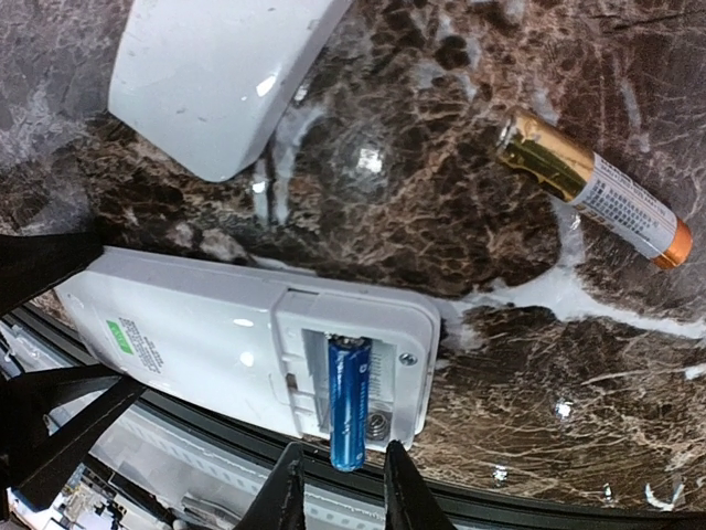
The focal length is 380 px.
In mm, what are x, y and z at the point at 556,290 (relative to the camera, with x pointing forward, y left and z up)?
(74, -47, -6)

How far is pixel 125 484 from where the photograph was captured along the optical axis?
1.713ft

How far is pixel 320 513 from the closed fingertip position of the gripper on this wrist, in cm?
17.0

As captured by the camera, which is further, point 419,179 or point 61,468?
point 61,468

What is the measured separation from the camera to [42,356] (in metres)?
0.232

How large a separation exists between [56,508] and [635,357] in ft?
11.761

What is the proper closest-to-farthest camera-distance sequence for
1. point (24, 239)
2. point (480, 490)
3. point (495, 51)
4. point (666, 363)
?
point (495, 51) < point (666, 363) < point (24, 239) < point (480, 490)

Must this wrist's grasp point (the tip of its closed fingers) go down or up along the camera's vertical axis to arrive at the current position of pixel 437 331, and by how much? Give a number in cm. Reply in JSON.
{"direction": "up", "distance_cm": 3.7}

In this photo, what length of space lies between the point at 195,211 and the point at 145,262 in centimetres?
2.4

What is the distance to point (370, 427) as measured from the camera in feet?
0.336

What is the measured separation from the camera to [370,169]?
0.072 m

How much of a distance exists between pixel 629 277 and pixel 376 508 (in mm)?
180

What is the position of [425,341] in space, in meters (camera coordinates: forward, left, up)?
(0.079, -0.018, -0.016)

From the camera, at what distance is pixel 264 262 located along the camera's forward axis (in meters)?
0.095

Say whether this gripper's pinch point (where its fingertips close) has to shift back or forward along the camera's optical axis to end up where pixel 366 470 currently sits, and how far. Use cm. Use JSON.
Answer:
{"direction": "forward", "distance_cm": 6.4}

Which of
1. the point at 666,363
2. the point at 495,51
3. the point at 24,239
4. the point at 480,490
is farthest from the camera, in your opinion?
the point at 480,490

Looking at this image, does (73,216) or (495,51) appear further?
(73,216)

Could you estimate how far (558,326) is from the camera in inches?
3.11

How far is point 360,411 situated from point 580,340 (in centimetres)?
5.8

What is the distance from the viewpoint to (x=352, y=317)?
8.1 centimetres

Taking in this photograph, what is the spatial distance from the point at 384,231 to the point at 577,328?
52 mm

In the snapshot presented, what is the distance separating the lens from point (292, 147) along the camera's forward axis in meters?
0.074

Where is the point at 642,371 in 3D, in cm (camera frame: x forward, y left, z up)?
(7.8, -8.2, -2.9)

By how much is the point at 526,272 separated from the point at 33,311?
28.4 cm

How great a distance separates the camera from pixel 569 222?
0.064 metres

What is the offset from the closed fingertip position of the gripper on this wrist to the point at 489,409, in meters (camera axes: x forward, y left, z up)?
(0.011, -0.045, 0.008)

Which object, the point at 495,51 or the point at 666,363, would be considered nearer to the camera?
the point at 495,51
